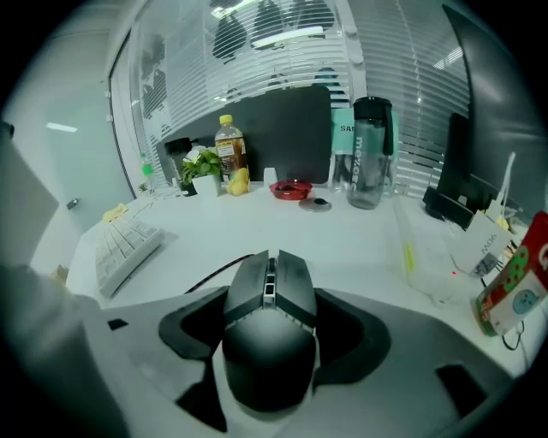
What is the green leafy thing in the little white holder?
It is a small potted plant.
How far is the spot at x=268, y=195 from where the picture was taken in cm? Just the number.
32.1
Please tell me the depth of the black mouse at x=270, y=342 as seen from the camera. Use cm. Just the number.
6.1
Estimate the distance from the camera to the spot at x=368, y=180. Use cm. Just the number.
20.0
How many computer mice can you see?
Just one.
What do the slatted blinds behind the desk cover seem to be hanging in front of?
Glass
